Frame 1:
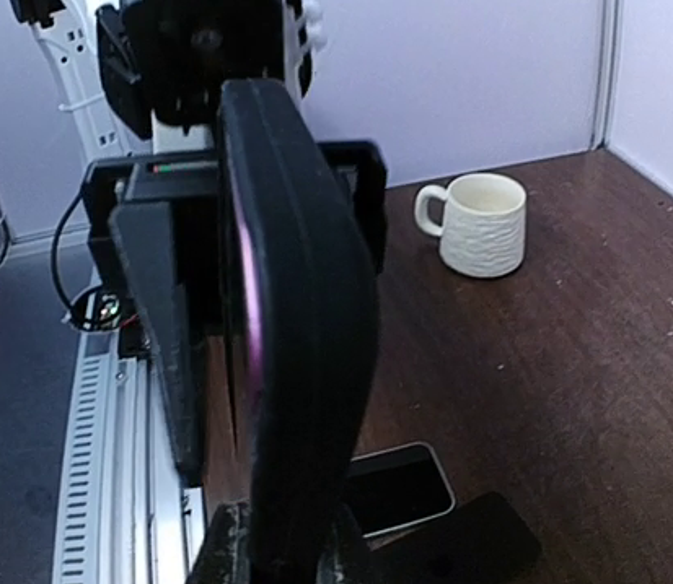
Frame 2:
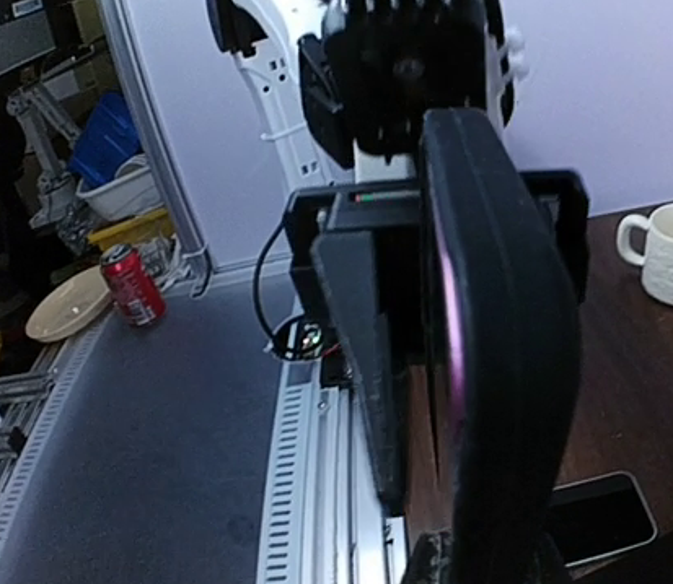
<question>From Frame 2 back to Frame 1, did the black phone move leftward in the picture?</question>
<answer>yes</answer>
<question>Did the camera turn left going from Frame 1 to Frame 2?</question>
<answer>yes</answer>
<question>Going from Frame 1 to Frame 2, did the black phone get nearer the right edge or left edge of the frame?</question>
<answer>right edge</answer>
